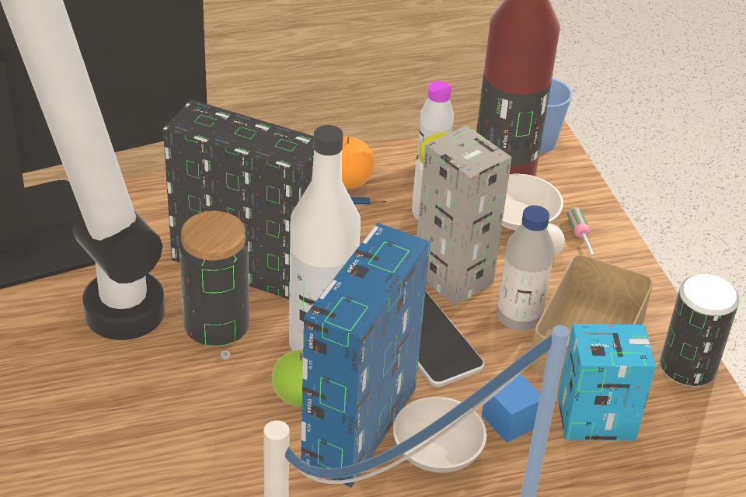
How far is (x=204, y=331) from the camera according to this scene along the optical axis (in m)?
1.548

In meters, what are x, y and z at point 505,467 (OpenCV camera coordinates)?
(0.142, 0.235, 1.457)

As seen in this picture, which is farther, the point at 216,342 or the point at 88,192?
the point at 216,342

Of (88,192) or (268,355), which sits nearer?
(88,192)

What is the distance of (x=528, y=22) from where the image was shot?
165.6 centimetres

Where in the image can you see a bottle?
(526,271)

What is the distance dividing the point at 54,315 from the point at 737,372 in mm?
1750

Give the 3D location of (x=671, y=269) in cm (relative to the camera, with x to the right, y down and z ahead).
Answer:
(69.1, 4.9, 313.7)

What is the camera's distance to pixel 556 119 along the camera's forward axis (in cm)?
183.7

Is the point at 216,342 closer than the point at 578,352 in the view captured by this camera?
No

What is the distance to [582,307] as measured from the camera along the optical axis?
164.5 centimetres

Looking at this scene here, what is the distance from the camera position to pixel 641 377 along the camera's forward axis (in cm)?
142.6

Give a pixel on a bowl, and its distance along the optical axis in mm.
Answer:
[447, 446], 1469 mm

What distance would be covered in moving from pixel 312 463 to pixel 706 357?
460mm

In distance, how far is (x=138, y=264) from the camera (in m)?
1.512

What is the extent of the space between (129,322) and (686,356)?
63.3 centimetres

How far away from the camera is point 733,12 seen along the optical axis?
4015mm

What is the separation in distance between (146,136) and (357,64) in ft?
1.613

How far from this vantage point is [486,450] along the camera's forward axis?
1472 millimetres
